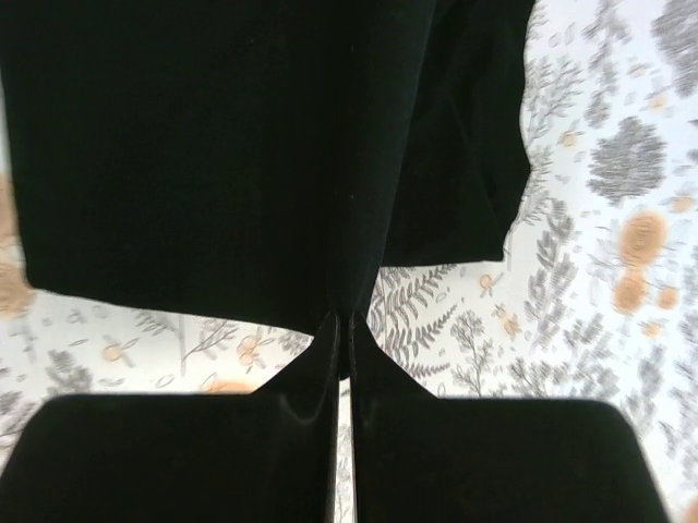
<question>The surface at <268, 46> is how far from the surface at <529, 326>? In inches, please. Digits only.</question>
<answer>9.7</answer>
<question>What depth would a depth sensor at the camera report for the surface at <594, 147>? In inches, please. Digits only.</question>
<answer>11.2</answer>
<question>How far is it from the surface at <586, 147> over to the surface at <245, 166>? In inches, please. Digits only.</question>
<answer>8.7</answer>
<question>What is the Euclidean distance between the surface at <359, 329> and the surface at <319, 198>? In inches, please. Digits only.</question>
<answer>4.5</answer>
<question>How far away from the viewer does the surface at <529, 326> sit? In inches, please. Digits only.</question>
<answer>12.0</answer>
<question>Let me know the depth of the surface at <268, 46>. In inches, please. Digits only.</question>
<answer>8.5</answer>
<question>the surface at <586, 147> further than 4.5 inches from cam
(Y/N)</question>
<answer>Y</answer>
